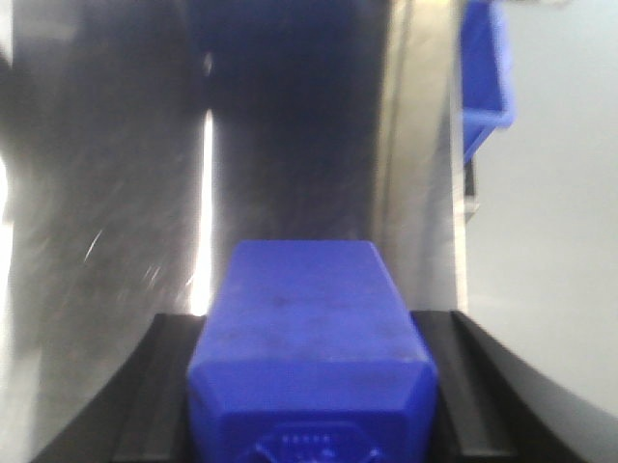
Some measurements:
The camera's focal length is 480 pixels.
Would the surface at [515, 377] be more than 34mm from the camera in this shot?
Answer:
Yes.
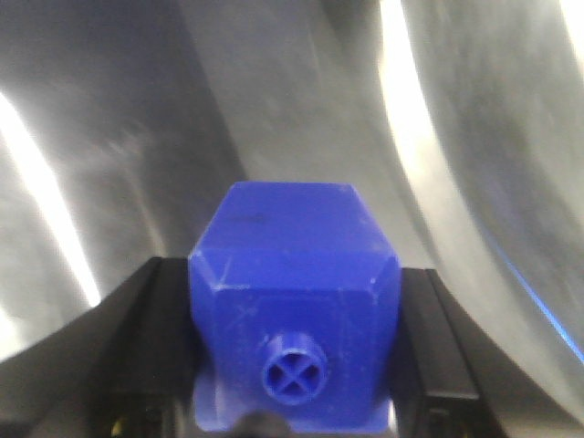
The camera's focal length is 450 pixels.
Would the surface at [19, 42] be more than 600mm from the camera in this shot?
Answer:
No.
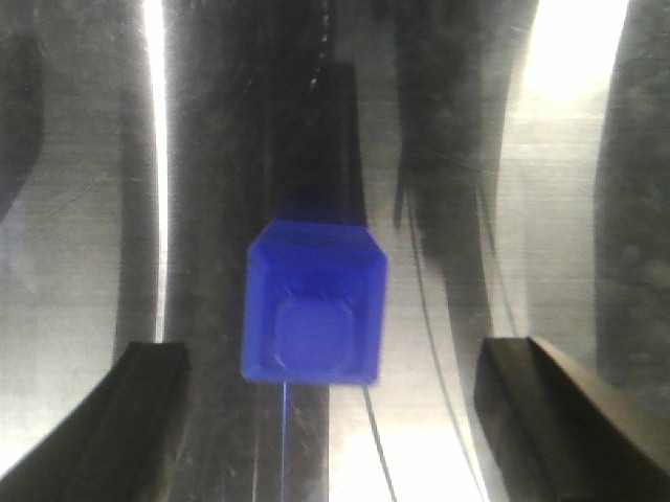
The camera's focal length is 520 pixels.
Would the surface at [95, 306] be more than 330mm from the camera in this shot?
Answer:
No.
